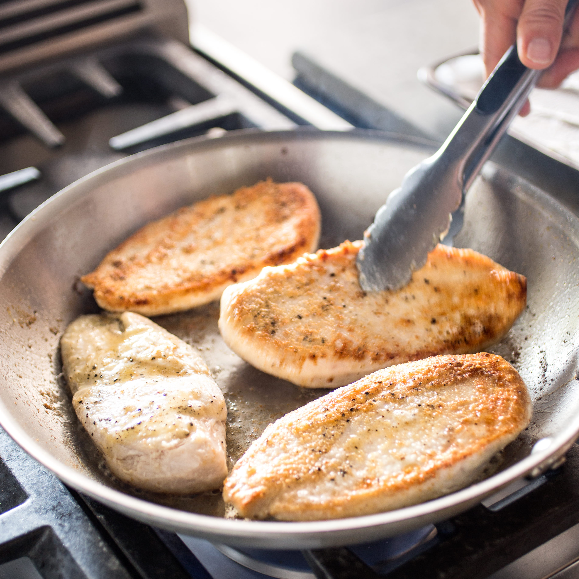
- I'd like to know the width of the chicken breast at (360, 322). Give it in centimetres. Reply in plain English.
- Somewhere near 6.8 centimetres.
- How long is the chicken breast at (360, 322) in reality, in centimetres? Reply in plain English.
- Around 16.0 centimetres long.
